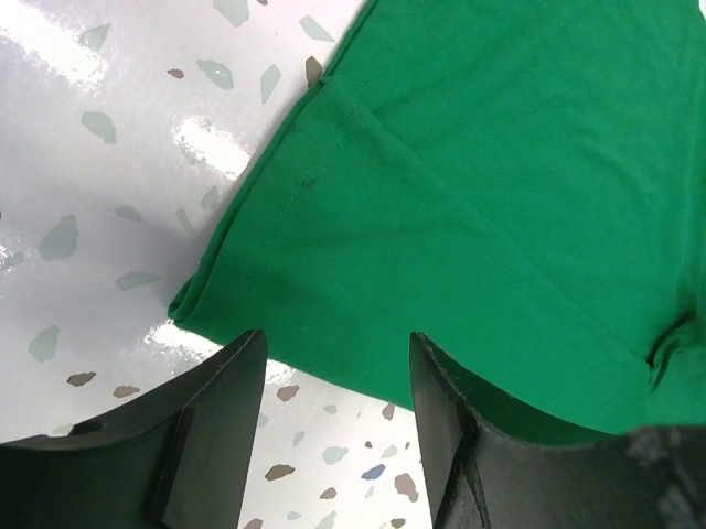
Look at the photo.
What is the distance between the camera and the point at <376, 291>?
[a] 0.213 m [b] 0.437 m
[a]
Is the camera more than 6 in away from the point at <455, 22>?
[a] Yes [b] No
[a]
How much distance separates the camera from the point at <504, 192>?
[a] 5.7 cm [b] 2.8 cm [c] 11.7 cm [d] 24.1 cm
[d]
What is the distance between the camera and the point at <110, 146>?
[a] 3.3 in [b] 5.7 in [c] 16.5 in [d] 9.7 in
[b]
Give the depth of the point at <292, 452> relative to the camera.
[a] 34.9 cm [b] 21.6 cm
[b]
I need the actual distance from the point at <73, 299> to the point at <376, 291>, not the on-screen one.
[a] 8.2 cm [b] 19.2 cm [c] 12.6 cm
[c]
